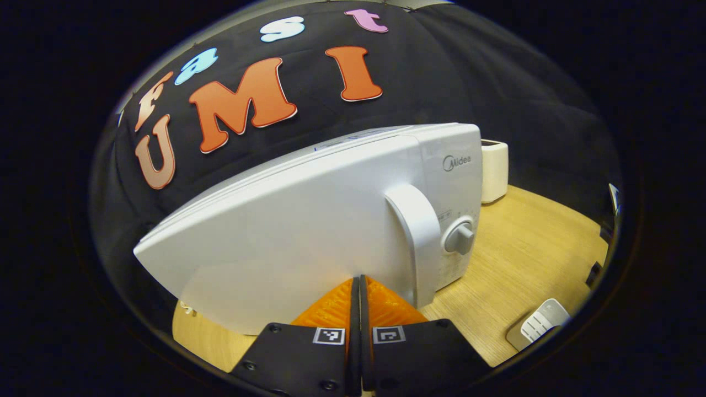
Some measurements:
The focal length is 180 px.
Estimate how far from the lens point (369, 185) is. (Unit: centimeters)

10.2

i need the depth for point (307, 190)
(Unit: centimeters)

9.3

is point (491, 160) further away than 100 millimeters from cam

yes

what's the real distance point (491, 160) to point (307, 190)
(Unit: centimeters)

37.3

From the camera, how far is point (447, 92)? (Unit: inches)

17.9

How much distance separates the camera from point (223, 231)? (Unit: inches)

3.5

